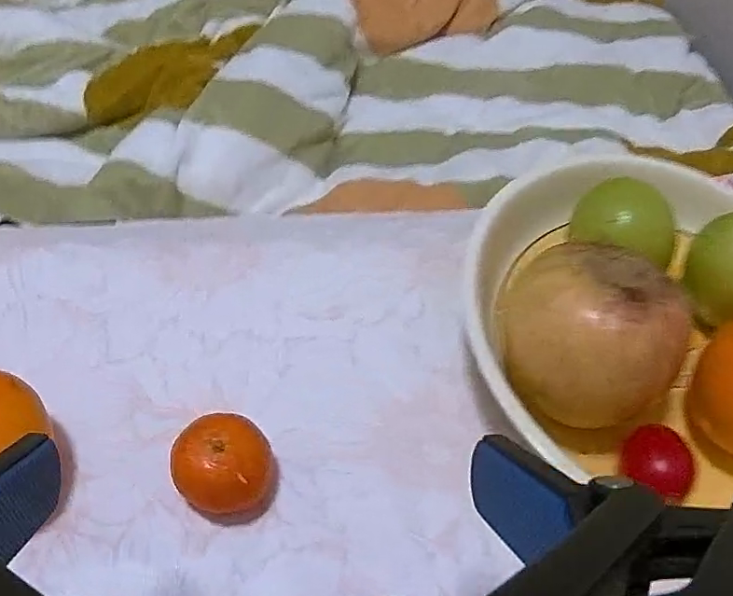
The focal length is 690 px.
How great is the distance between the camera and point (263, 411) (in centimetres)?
26.6

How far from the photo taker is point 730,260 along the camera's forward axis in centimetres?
27.7

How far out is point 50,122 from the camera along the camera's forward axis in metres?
0.644

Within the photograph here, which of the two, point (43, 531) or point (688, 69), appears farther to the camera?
point (688, 69)

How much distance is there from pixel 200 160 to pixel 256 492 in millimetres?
398

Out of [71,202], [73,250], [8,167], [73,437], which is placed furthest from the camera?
[8,167]

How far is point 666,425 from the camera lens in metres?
0.269

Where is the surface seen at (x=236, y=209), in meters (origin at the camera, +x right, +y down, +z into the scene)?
(-0.109, -0.075, 0.579)

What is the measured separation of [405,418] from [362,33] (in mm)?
592

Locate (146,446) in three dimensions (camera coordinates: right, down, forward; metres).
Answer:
(-0.082, 0.057, 0.251)

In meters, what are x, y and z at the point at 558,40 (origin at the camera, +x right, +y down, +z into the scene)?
(0.244, -0.312, 0.799)

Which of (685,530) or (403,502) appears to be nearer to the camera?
(685,530)

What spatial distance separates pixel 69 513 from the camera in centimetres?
23.0

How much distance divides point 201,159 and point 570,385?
1.388 feet

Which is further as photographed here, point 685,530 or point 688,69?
point 688,69

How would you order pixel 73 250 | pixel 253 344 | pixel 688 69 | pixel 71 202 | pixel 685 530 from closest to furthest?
1. pixel 685 530
2. pixel 253 344
3. pixel 73 250
4. pixel 71 202
5. pixel 688 69

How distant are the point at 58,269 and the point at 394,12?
0.604 m

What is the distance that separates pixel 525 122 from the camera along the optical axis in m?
0.699

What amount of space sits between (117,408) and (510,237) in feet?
0.600

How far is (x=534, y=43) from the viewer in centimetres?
79.6

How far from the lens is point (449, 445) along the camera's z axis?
26.3 cm

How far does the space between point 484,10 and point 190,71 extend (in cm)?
38.8

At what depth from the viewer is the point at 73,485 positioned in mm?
238
